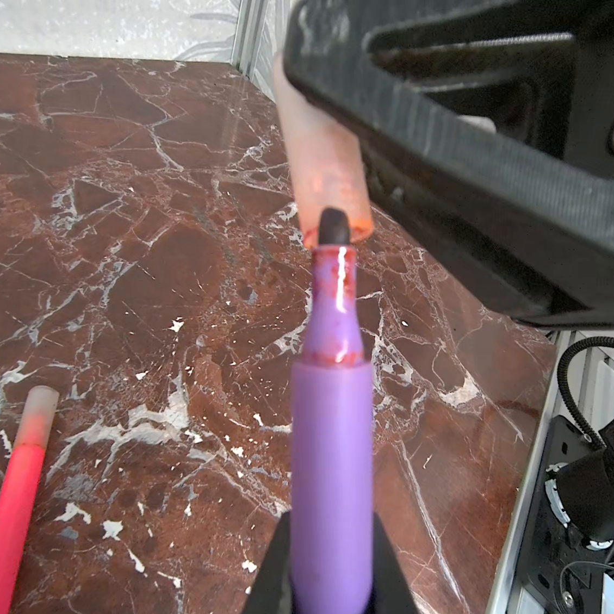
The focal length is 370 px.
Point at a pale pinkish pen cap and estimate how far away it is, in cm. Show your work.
Position in the image: (42, 399)
Opposite edges: (30, 444), (45, 386)
Apparent size = √((45 - 30)² + (444 - 386)²) = 60 px
True size ≈ 3.3 cm
Depth = focal length × true size / apparent size = 370 × 3.3 / 60 = 20.4 cm
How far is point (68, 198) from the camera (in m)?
0.33
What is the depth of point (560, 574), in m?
0.08
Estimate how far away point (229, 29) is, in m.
0.66
